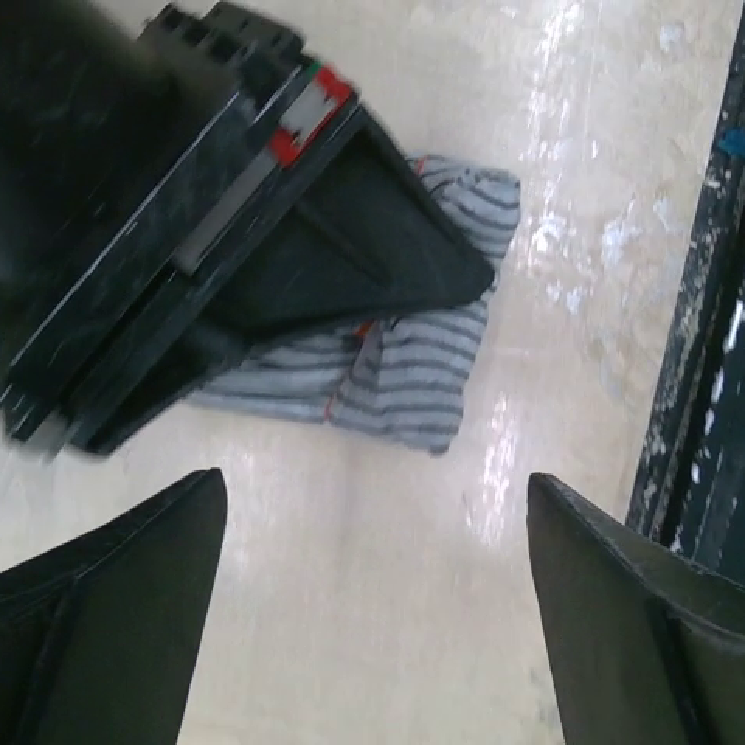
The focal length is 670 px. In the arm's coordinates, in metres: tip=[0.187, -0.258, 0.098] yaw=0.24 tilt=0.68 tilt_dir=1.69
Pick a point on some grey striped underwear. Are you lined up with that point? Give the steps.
Grey striped underwear: pixel (373, 379)
Spot straight below the gripper: (362, 415)
Offset right in the image ≈ 0.003 m
Offset up in the image ≈ 0.014 m
Image right, in the arm's axes = (cos(yaw), sin(yaw)) = (cos(0.24), sin(0.24)) = (0.971, 0.238)
Image up, in the arm's axes = (-sin(yaw), cos(yaw)) = (-0.238, 0.971)
Move = offset right * image right + offset up * image up = 0.003 * (0.971, 0.238) + 0.014 * (-0.238, 0.971) = (0.000, 0.014) m
Goal = tip + move = (0.187, -0.258) + (0.000, 0.014) = (0.187, -0.244) m
Length of the move = sqrt(0.000^2 + 0.014^2) = 0.014 m
Lined up (within 0.02 m)? 0.014 < 0.02, so yes
